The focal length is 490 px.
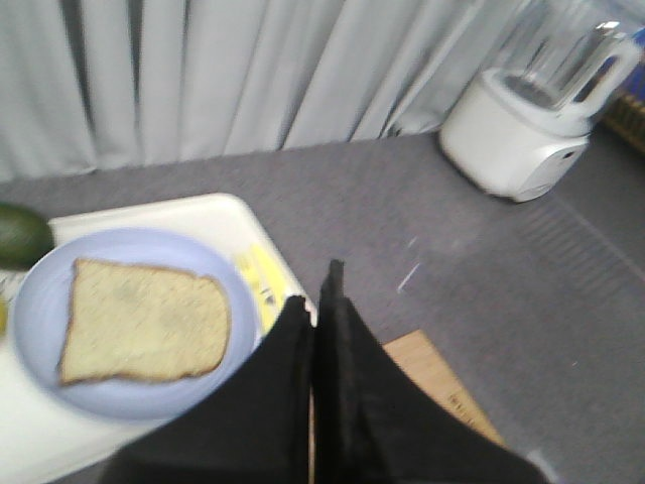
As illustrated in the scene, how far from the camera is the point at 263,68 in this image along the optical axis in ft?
2.111

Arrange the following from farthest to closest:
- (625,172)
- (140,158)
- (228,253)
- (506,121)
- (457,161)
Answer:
(625,172) → (457,161) → (506,121) → (140,158) → (228,253)

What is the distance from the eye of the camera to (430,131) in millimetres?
1033

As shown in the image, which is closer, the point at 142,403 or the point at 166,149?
the point at 142,403

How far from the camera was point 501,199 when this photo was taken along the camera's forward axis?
948 mm

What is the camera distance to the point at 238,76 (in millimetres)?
635

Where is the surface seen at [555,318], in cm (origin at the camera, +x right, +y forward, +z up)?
(35.6, 76.3, -15.1)

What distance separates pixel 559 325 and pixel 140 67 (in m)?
0.682

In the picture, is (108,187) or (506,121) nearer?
(108,187)

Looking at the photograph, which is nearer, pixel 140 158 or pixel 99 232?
pixel 99 232

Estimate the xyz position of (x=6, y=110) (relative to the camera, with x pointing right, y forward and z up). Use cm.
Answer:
(-32.6, 51.3, 11.2)

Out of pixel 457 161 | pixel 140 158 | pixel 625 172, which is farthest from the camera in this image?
pixel 625 172

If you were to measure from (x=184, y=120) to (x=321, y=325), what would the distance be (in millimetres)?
580

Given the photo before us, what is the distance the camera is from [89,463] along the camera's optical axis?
0.407 m

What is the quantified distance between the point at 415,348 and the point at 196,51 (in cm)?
43.9

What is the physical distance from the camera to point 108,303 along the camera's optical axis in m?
0.446

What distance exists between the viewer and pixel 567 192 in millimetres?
1064

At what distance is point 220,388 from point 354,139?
844 millimetres

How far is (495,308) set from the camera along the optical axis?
73.3 cm

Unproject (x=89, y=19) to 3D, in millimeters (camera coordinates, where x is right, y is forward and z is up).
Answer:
(-225, 478, 192)

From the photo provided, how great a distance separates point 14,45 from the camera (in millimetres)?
464

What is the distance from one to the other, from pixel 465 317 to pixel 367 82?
15.42 inches

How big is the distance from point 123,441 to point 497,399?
43.5 centimetres
